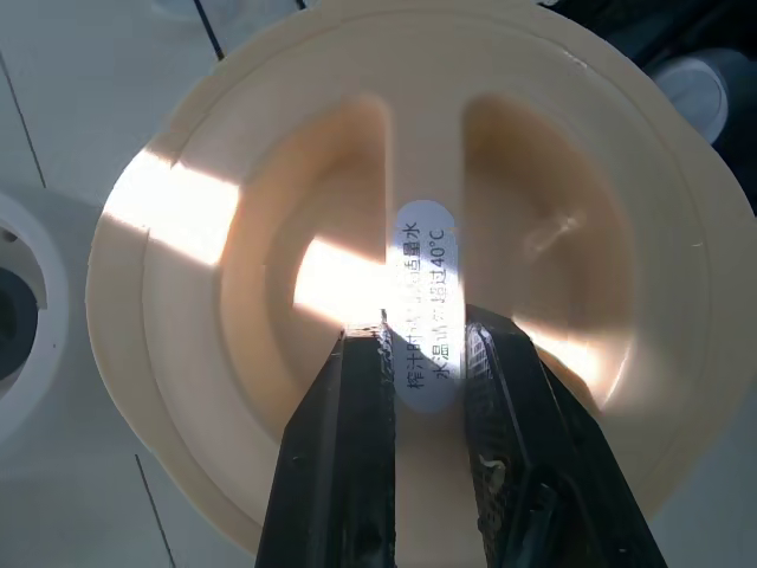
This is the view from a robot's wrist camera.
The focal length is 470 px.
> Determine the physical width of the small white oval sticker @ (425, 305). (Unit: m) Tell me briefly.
About 0.014 meters, judging by the image.
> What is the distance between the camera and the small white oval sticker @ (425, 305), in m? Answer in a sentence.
I'd estimate 0.091 meters.
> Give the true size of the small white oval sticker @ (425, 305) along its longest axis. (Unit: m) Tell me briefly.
Roughly 0.042 meters.
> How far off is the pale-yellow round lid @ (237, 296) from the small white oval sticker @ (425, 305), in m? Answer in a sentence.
The distance is about 0.044 meters.
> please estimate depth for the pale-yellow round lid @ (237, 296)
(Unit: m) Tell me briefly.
0.106 meters.
